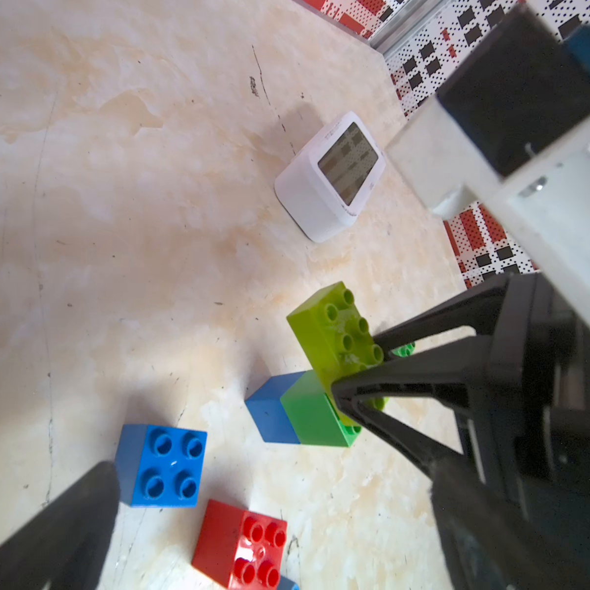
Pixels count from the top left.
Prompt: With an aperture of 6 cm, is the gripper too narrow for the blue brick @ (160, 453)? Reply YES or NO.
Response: NO

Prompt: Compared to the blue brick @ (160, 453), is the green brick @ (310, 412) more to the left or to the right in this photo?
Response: right

